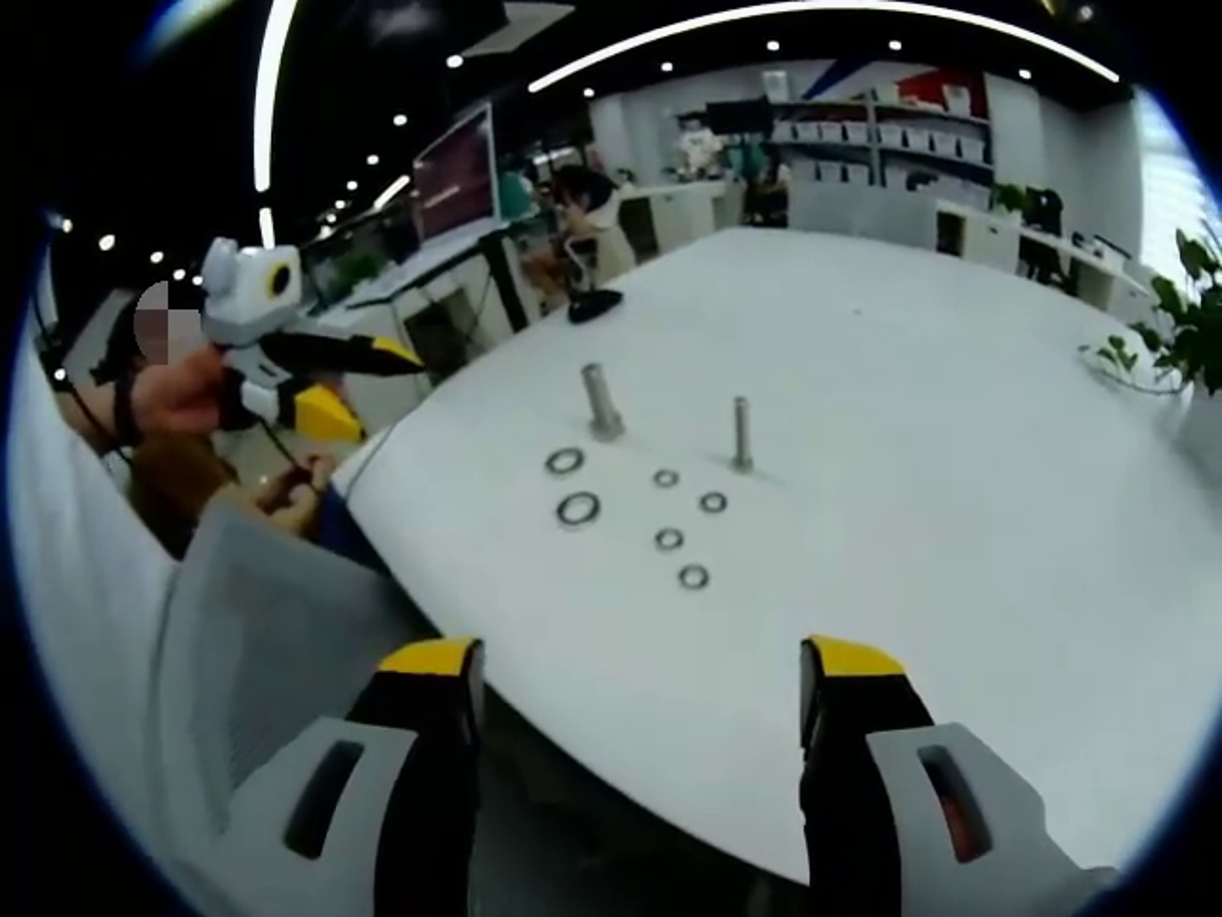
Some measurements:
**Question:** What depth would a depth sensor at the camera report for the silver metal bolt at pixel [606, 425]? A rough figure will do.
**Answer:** Approximately 359 mm.

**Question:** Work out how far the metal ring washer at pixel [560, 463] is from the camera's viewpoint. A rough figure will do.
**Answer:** Roughly 353 mm.

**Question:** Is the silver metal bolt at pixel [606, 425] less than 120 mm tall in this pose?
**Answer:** yes

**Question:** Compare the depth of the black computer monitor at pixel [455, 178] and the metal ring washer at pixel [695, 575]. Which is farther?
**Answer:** The black computer monitor.

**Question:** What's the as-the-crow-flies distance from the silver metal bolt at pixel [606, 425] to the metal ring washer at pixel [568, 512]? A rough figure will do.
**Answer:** ~93 mm

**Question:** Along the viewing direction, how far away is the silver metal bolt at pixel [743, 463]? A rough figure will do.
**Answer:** About 299 mm.

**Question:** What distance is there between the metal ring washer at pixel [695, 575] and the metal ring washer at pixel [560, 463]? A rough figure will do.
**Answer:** ~166 mm

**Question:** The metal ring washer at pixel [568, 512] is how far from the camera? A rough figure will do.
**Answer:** I'd say 306 mm.

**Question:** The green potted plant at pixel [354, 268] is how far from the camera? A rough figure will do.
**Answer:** Looks like 3111 mm.

